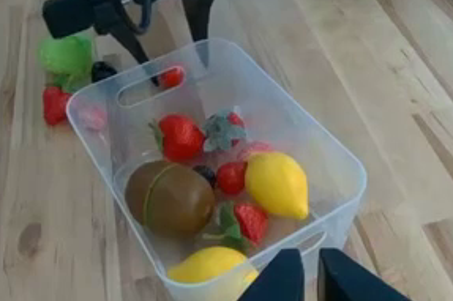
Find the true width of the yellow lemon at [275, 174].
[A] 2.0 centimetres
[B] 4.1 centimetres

[B] 4.1 centimetres

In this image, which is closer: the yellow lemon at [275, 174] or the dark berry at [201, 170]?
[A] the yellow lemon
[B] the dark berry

[A] the yellow lemon

